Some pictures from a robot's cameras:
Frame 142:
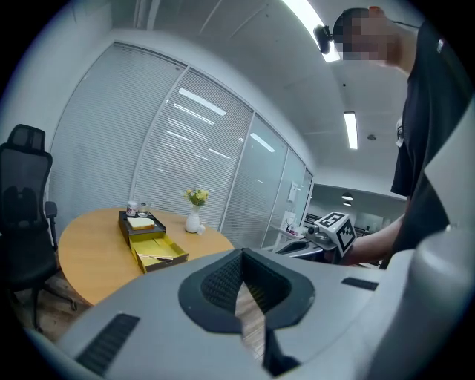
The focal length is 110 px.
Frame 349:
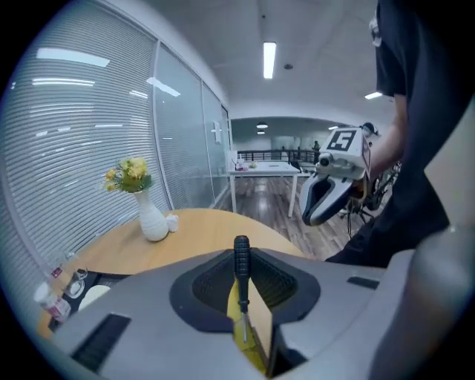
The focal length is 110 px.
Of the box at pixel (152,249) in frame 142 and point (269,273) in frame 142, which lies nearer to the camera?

point (269,273) in frame 142

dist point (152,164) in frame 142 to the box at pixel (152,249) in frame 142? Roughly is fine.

0.86m

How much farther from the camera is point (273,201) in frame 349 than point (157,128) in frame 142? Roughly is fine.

1.19m

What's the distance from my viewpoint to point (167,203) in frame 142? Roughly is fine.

1.06m

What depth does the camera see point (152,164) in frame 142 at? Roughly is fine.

0.92m

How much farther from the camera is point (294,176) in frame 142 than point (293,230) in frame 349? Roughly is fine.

1.27m

